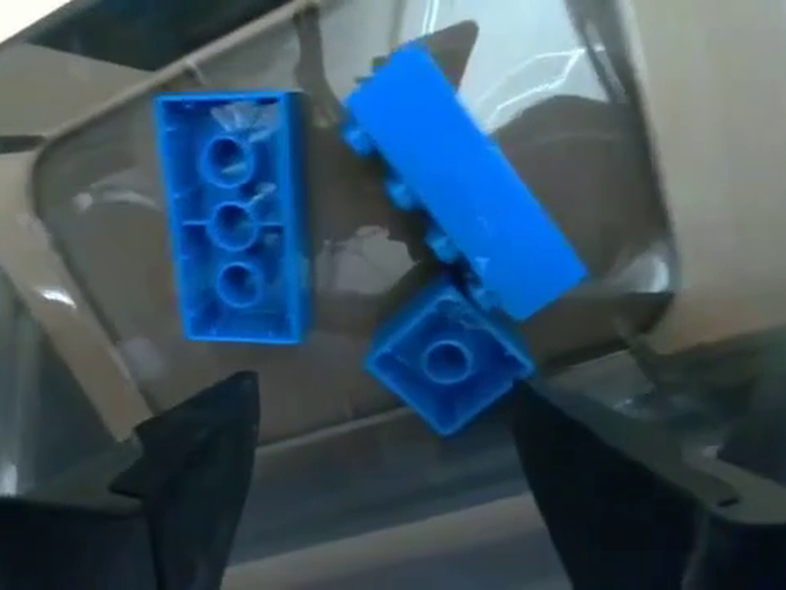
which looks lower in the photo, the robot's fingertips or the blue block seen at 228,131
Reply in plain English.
In the photo, the robot's fingertips appear lower than the blue block seen at 228,131.
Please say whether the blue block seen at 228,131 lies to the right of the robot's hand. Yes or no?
No.
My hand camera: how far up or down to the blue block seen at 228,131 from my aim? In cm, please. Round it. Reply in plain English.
Around 5 cm up, I think.
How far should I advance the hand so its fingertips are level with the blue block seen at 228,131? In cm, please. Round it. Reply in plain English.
It's 4 cm.
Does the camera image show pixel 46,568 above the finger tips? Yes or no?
No.
